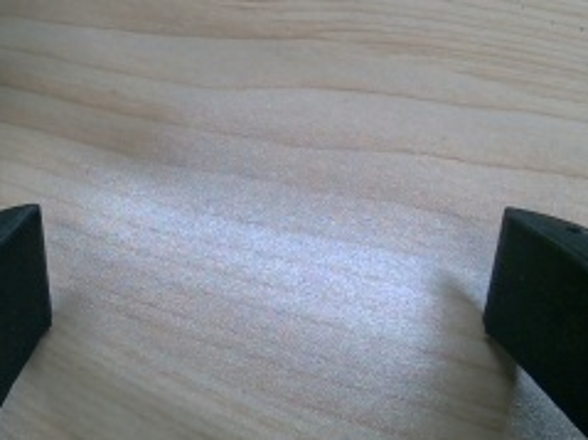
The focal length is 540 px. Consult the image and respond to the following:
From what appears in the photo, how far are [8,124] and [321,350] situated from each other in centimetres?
4.5

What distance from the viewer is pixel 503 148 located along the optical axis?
0.221 feet

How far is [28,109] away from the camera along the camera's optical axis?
0.062 metres

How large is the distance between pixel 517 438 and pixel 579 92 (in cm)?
4.5

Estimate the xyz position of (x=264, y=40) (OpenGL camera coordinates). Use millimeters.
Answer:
(-4, 24, -71)

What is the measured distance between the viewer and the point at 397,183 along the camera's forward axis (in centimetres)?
6.3

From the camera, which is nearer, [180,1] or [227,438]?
[227,438]

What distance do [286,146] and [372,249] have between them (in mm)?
16

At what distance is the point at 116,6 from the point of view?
0.071m

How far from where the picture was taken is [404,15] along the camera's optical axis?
7.6 centimetres

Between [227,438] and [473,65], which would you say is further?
[473,65]

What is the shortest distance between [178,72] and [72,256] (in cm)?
2.8

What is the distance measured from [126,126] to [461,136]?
4.0 centimetres

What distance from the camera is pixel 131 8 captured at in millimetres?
71

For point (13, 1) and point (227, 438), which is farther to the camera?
point (13, 1)

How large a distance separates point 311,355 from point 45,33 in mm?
54

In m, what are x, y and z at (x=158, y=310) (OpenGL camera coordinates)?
(-0.014, -0.009, -0.053)

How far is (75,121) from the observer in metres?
0.062

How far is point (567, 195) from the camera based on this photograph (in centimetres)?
6.5

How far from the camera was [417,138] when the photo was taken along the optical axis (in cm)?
6.7

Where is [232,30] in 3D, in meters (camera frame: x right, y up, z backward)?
(-0.009, 0.026, -0.071)
